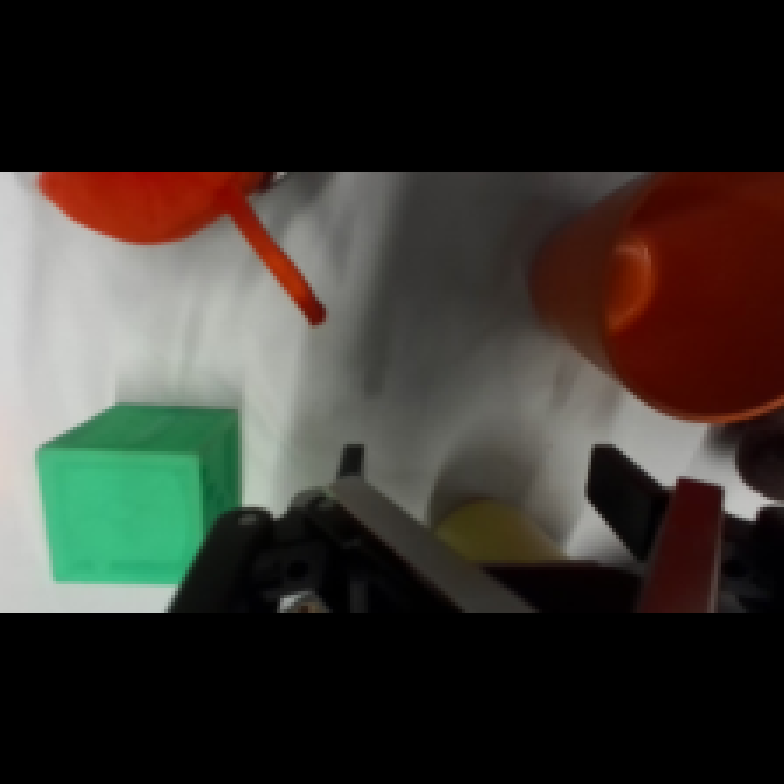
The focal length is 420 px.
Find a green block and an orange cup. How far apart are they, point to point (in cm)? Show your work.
Green block: at (131, 495), depth ≈ 15.9 cm
Orange cup: at (670, 285), depth ≈ 18.6 cm
Difference in the image plane ≈ 23.6 cm
Depth difference = 18.6 - 15.9 = 2.7 cm
Distance = √(difference in the image plane² + depth difference²) = √(23.6² + 2.7²) = 23.8 cm
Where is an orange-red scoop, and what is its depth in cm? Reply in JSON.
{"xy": [148, 208], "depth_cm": 11.0}
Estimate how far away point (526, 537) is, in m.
0.186
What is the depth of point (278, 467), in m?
0.211
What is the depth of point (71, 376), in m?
0.193
